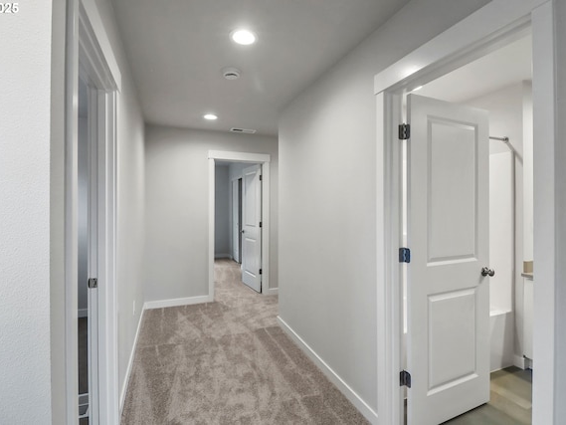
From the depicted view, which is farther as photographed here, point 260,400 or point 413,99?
point 260,400

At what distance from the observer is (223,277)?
6.14m

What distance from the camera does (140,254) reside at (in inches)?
137

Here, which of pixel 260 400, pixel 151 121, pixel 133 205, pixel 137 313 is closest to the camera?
pixel 260 400

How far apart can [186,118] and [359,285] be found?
2.95 meters

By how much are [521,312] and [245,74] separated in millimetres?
3081

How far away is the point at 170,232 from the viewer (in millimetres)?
4349

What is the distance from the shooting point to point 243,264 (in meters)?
5.70

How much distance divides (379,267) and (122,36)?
6.97 ft

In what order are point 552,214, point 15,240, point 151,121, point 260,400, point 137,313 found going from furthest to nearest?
1. point 151,121
2. point 137,313
3. point 260,400
4. point 552,214
5. point 15,240

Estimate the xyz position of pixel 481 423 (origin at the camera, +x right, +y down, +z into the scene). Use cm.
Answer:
(123, 131, 190)

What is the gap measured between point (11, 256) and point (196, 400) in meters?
1.80

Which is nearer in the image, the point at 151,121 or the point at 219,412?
the point at 219,412

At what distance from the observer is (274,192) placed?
4.87 m

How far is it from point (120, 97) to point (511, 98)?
3.15m

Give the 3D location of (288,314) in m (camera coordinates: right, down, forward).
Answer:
(0.07, 1.08, 3.32)

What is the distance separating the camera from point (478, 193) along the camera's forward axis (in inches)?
78.5

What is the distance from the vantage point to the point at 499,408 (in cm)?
205

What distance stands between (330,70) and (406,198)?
1.23 m

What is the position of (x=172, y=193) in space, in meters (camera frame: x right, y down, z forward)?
(-1.51, -0.26, 4.33)

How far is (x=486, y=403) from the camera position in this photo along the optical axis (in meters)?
2.09

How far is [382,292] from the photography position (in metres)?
1.79

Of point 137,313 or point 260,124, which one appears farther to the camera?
point 260,124
